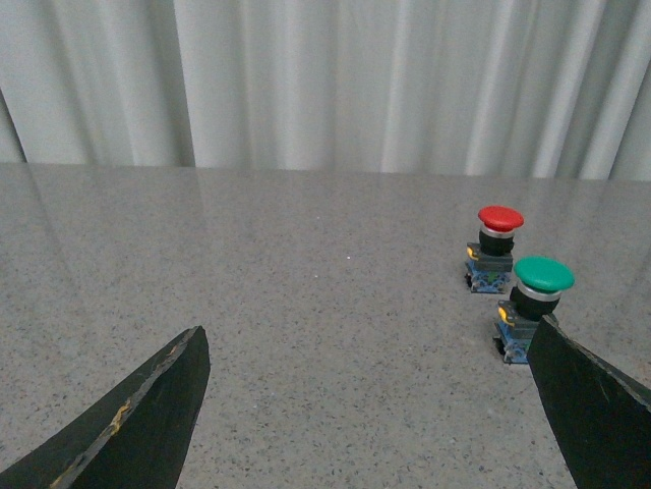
does the camera sit more than 30 cm from the point at (327, 31)
(yes/no)
Yes.
what is distance of the point at (374, 467) to the camera
Round it.
23 cm.
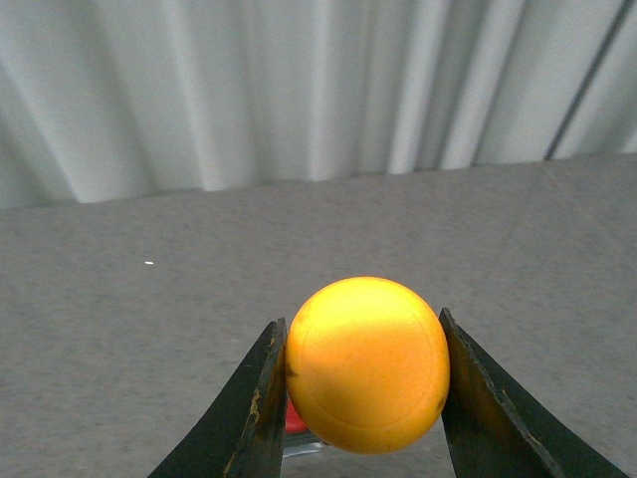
does the camera sit more than 100 cm from the point at (312, 128)
(yes/no)
No.
what is distance of the point at (105, 184) to the camera
Round it.
49 cm.
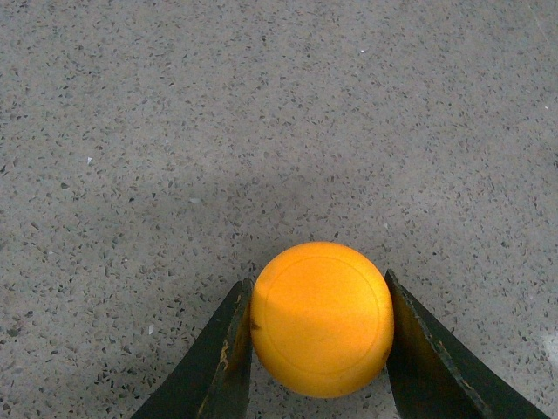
does the camera sit more than 30 cm from the point at (355, 224)
(yes/no)
No.
what is distance of the point at (474, 352) to the camera
Round it.
16 cm.
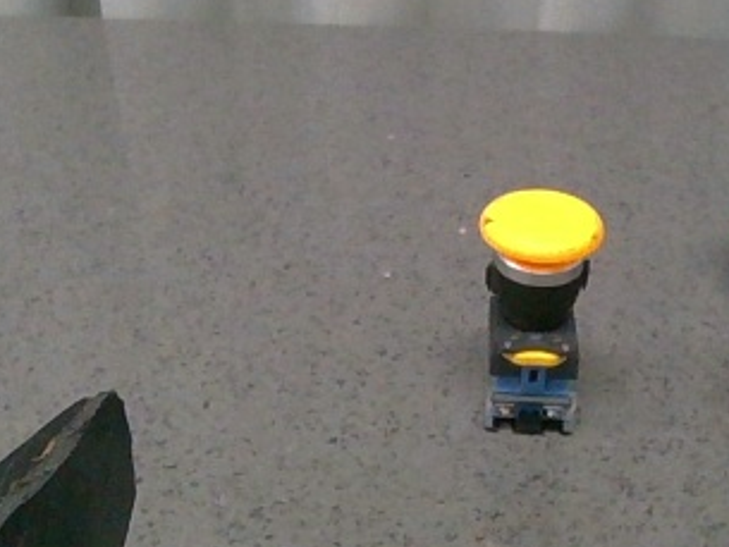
does the camera sit more than 20 cm from the point at (108, 342)
(yes/no)
Yes.
what is distance of the point at (670, 349) to the camera
Round it.
36 cm.
